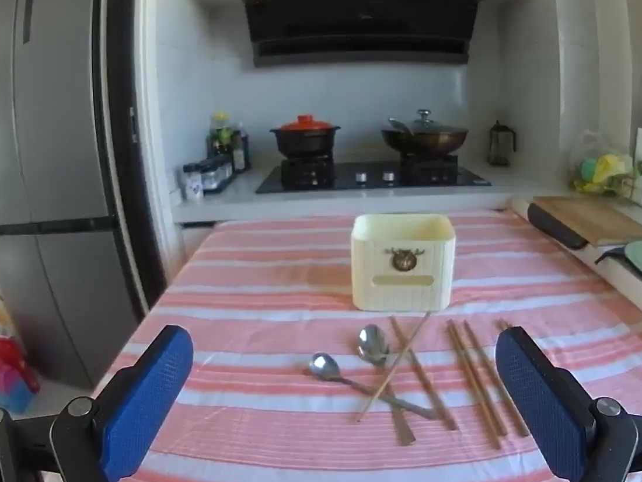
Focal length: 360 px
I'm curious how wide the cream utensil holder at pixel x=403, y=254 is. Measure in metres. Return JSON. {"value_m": 0.157}
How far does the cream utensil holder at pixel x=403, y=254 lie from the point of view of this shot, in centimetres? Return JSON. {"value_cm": 53.3}
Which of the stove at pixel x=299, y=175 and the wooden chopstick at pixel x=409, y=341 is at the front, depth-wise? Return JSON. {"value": "wooden chopstick"}
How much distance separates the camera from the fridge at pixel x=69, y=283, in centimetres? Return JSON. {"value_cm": 101.5}
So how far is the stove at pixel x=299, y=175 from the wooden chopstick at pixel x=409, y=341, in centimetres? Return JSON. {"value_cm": 83.7}
